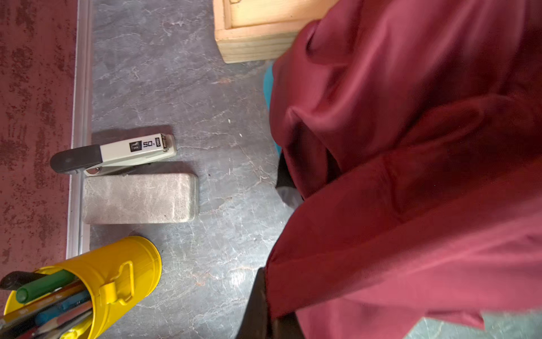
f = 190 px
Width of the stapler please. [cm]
~3.3 centimeters
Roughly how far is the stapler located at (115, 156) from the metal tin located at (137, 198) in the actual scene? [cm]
~6.3 centimeters
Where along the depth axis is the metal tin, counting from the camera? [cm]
~27.2 centimeters
